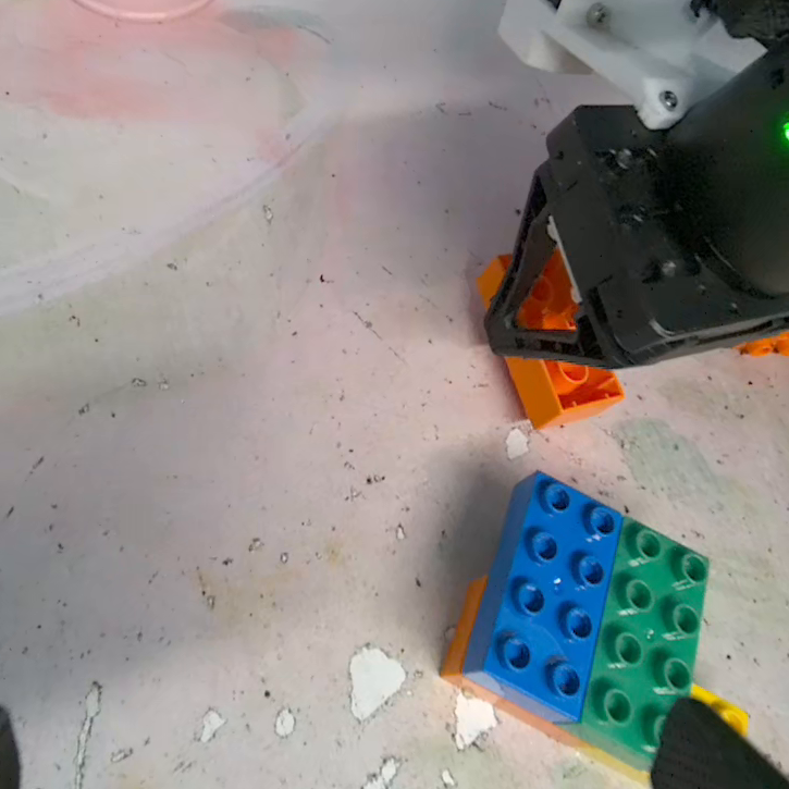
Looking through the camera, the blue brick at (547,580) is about twenty-three centimetres away.
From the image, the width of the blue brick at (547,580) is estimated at four centimetres.
